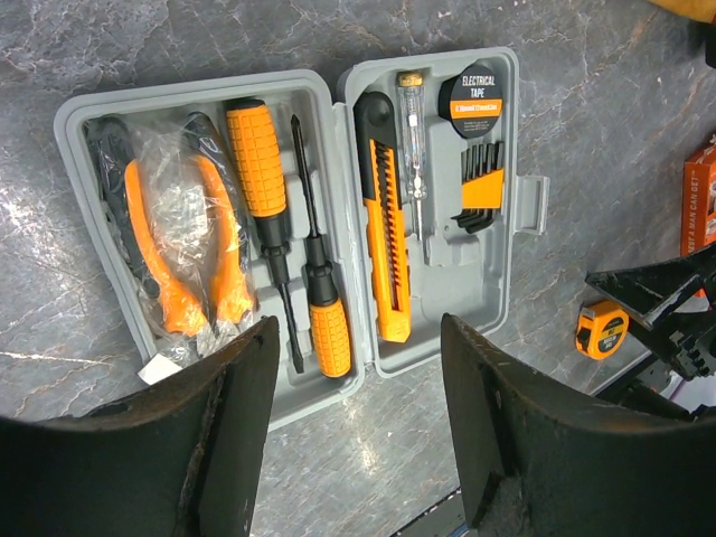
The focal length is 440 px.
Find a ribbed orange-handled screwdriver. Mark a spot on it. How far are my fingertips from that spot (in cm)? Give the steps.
Where the fingertips would meet: pixel (358, 327), depth ≈ 14.9 cm
Ribbed orange-handled screwdriver: pixel (329, 327), depth ≈ 26.6 cm
Ahead = object depth - fingertip depth = 26.6 - 14.9 = 11.7 cm
Right of the fingertips ≈ -1.9 cm
Down from the fingertips ≈ 1.5 cm
Straight-line distance = √(ahead² + right² + down²) = √(11.7² + (-1.9)² + 1.5²) = 11.9 cm
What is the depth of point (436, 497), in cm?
42.9
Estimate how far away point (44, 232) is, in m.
0.200
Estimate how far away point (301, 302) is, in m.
0.257
